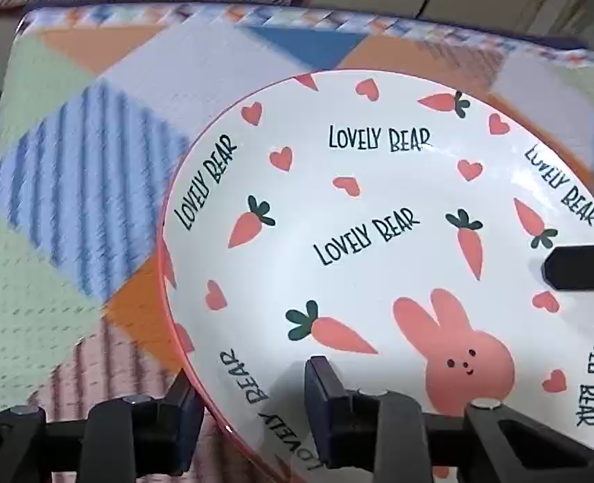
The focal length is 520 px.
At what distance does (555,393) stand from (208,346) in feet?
0.438

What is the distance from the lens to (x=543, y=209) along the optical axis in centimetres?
21.5

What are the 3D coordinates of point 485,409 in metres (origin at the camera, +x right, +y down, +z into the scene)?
(0.039, 0.034, 0.097)

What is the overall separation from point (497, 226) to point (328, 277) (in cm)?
8.1

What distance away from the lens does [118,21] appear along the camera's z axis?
0.369m

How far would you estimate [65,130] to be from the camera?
30.4 centimetres

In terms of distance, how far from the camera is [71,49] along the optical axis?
0.346m

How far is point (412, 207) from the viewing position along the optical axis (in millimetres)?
211

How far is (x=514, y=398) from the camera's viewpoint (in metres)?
0.178

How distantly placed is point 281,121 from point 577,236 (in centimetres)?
14.0

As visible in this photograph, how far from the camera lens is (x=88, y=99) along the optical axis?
321 millimetres

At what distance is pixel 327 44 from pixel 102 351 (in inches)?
11.52

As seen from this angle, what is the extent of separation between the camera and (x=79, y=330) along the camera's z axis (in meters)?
0.237

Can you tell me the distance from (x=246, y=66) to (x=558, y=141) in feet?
0.892

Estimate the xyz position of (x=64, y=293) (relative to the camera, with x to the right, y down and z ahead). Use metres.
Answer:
(-0.119, 0.027, 0.246)

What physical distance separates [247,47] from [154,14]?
8.6 cm

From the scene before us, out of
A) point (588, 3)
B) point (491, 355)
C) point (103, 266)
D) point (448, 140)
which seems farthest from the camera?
point (588, 3)

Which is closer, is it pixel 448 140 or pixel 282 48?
pixel 448 140

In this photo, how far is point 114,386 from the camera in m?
0.223

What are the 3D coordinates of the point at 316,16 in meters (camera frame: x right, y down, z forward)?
(0.019, -0.193, 0.416)

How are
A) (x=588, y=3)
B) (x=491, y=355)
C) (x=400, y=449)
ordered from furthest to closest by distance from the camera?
(x=588, y=3)
(x=491, y=355)
(x=400, y=449)

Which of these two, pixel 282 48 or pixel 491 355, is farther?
pixel 282 48

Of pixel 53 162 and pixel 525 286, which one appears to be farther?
pixel 53 162
